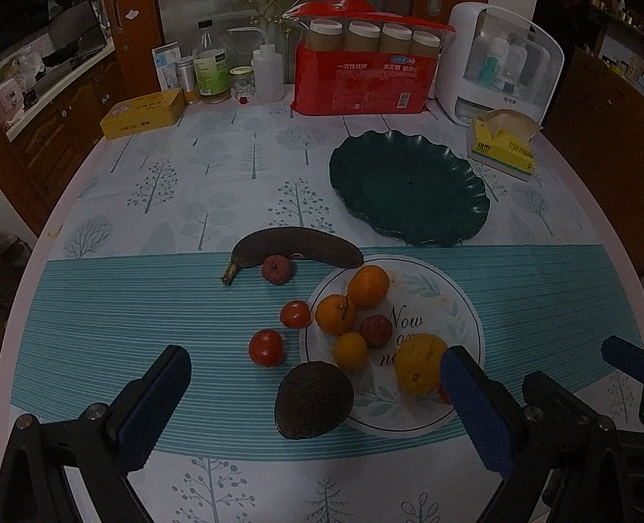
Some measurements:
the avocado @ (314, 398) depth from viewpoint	20.2cm
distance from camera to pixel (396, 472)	21.4cm
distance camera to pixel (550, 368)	26.9cm
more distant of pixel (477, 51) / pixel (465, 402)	Pixel (477, 51)
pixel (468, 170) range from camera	42.4cm
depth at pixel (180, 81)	52.3cm
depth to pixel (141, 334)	27.4cm
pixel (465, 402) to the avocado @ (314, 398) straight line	13.8cm
